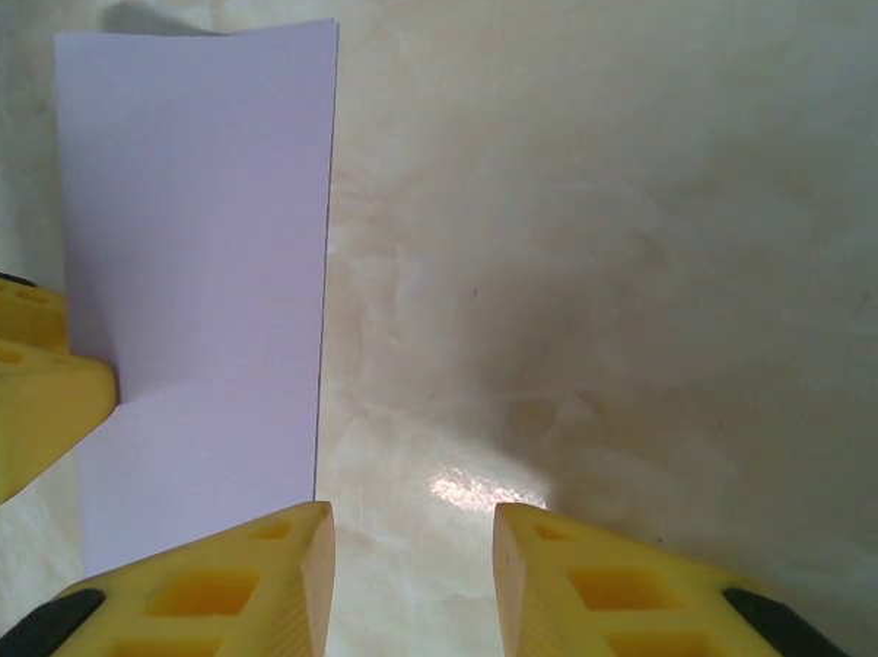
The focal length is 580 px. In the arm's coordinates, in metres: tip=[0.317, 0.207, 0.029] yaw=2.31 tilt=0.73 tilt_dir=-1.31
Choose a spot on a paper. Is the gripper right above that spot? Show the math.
Paper: pixel (196, 137)
Spot straight below the gripper: (476, 491)
Error right in the picture ≈ -0.081 m
Error up in the picture ≈ 0.073 m
Picture right, in the arm's axes = (cos(yaw), sin(yaw)) = (cos(2.31), sin(2.31)) = (-0.674, 0.739)
Picture up, in the arm's axes = (-sin(yaw), cos(yaw)) = (-0.739, -0.674)
Move = error right · picture right + error up · picture up = -0.081 · (-0.674, 0.739) + 0.073 · (-0.739, -0.674) = (0.001, -0.109) m
New position = tip + move = (0.317, 0.207) + (0.001, -0.109) = (0.318, 0.098) m
Distance to move = √(0.001² + (-0.109)²) = 0.109 m
Lined up (within 0.02 m)? 0.109 ≥ 0.02, so no
